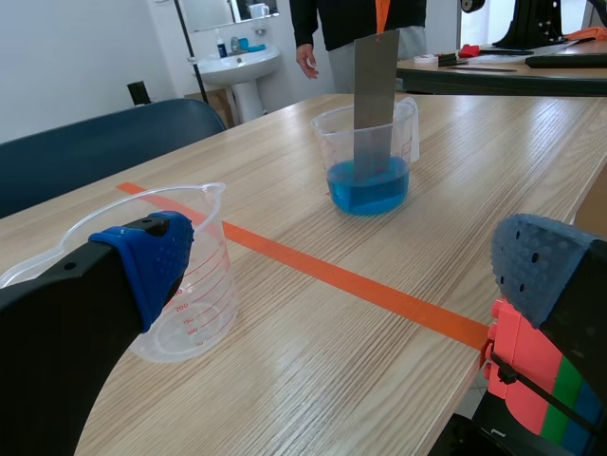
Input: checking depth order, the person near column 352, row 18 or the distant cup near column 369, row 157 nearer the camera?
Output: distant cup
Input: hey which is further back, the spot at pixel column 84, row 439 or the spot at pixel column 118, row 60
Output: spot at pixel column 118, row 60
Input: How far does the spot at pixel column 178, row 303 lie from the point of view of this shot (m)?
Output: 0.211
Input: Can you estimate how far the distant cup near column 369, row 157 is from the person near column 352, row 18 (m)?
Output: 1.114
